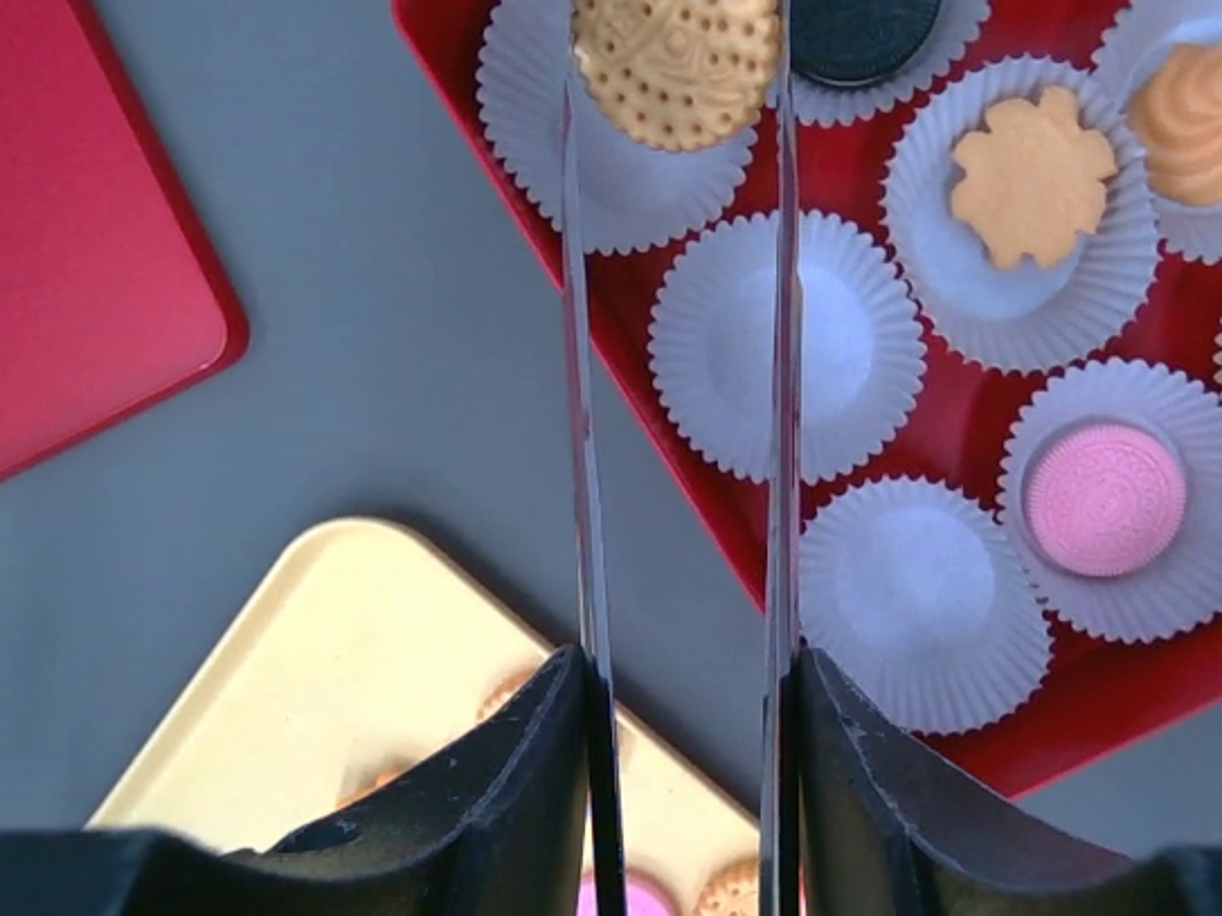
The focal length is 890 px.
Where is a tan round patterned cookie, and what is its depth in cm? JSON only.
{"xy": [676, 68], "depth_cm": 17.8}
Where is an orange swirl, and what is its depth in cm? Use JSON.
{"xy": [1209, 118], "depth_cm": 22.3}
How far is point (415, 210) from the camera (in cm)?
27.0
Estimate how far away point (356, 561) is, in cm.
29.3
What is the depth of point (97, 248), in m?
0.283
